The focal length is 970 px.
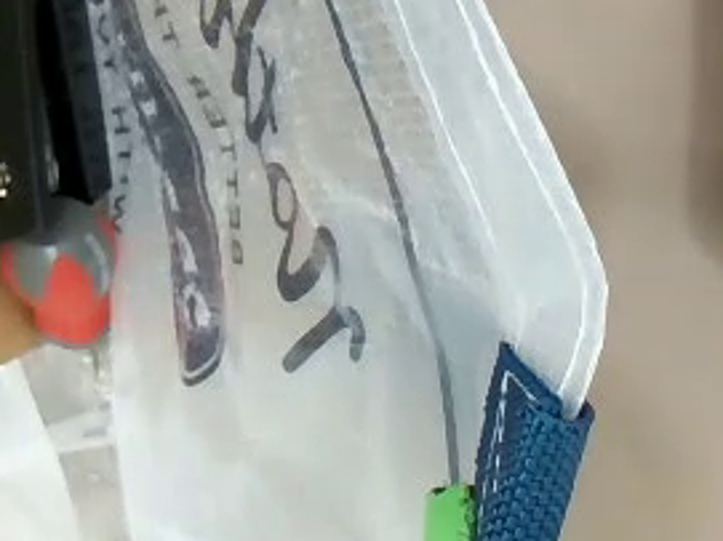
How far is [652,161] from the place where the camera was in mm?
308

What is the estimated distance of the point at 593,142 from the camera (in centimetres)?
31.0

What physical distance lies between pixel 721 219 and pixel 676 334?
4.1 cm

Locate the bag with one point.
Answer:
[278,470]

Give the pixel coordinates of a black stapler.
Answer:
(12, 27)

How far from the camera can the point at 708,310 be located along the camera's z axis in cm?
31.3

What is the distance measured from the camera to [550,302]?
0.126 m

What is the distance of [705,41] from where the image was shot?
0.985ft

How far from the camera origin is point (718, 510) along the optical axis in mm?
323

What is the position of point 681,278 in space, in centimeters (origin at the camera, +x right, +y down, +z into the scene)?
(10.7, 0.2, 31.3)

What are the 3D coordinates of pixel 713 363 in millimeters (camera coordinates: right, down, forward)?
(120, 30, 316)

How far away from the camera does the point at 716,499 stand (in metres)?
0.322

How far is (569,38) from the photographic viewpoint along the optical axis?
306mm
